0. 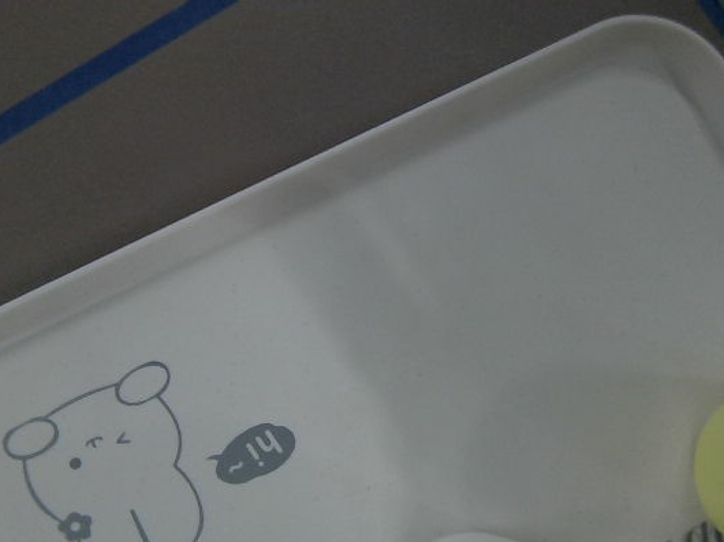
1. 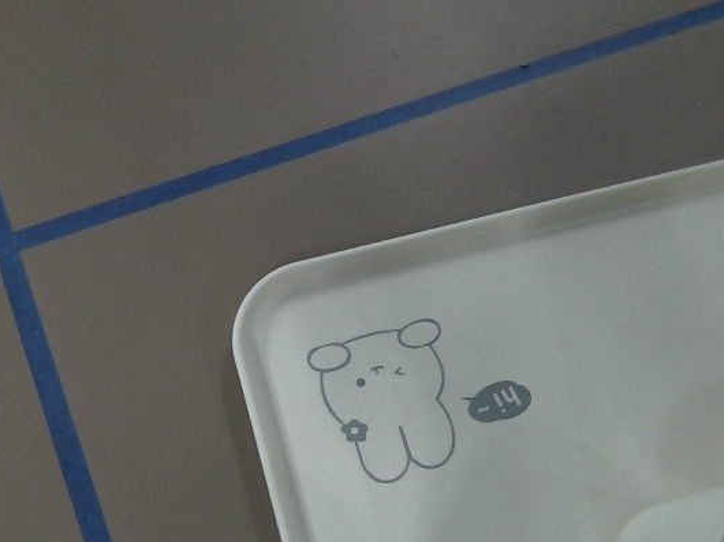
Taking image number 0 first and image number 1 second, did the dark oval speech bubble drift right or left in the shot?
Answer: right
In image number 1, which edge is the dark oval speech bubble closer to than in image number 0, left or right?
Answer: right
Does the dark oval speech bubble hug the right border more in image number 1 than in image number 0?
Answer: yes
